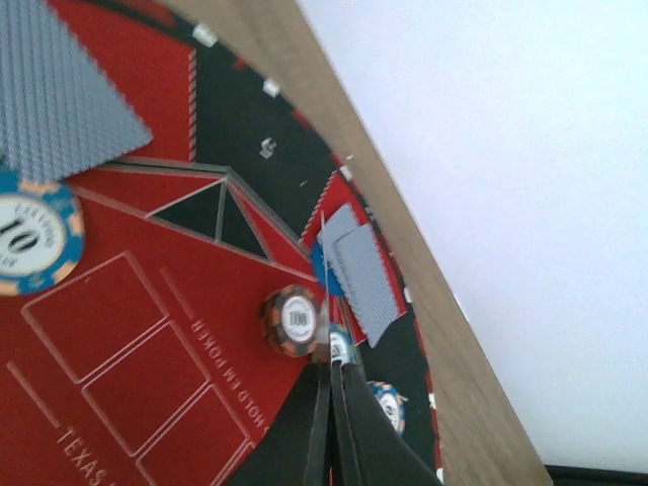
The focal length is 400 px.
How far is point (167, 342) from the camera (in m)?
0.180
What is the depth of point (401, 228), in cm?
39.9
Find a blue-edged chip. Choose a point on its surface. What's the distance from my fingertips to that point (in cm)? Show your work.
Where the fingertips would meet: at (328, 385), depth ≈ 9.5 cm
Blue-edged chip: at (42, 220), depth ≈ 13.8 cm
Ahead = object depth − fingertip depth = 13.8 − 9.5 = 4.3 cm
Right of the fingertips ≈ -10.1 cm
Down from the fingertips ≈ -4.2 cm
Total distance = √(ahead² + right² + down²) = √(4.3² + (-10.1)² + (-4.2)²) = 11.8 cm
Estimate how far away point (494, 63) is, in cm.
33.1
